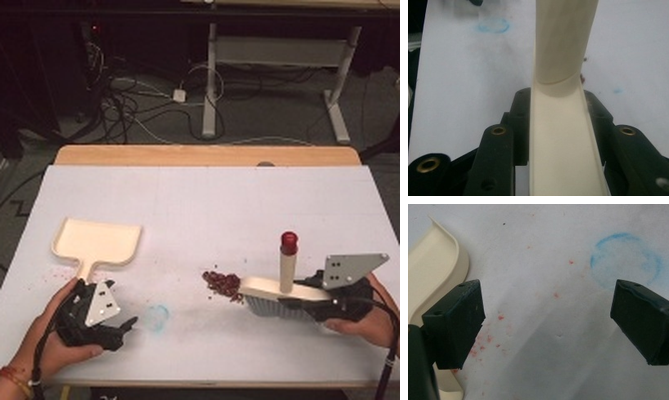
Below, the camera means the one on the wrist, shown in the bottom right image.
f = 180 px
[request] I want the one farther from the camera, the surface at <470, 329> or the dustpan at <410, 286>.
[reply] The dustpan at <410, 286> is more distant.
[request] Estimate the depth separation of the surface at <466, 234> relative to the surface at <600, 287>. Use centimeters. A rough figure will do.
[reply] It's 6 cm farther away.
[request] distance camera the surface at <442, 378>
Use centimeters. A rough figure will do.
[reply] Its depth is about 12 cm.
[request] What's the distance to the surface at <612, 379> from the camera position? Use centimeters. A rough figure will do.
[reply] Estimated at 10 cm.
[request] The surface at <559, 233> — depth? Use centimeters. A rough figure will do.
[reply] It's about 15 cm away.
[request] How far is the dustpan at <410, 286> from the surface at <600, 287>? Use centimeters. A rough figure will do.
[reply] ~18 cm
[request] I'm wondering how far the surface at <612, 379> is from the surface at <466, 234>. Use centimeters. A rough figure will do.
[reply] About 18 cm, straight-line.
